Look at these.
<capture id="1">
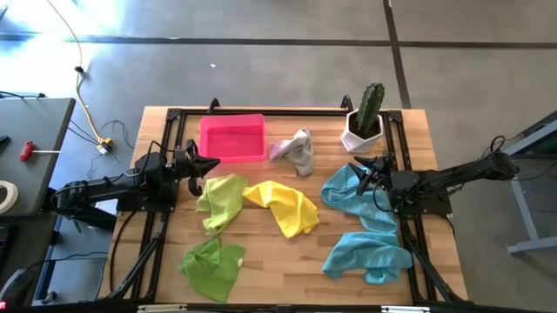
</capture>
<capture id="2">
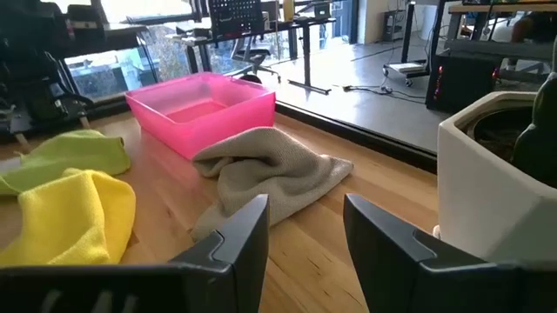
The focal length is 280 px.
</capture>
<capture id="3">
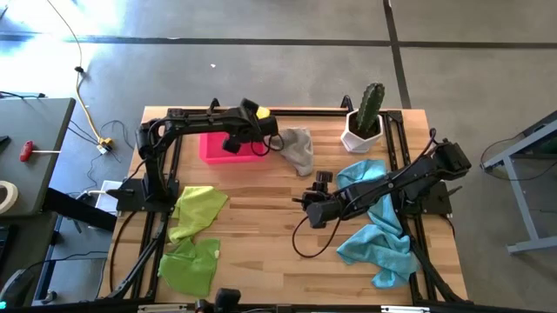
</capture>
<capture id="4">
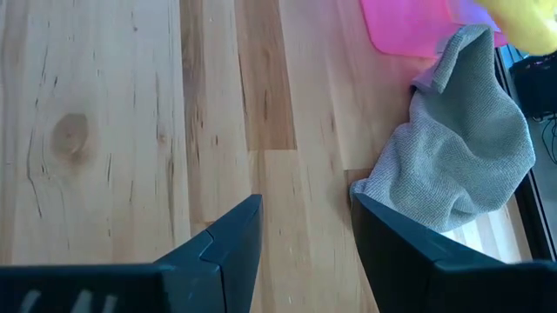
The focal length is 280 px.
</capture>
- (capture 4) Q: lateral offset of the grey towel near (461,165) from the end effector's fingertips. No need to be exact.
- right 6 in
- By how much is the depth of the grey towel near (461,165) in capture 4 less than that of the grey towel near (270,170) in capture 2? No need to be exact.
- 2 in
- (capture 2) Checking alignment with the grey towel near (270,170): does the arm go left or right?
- left
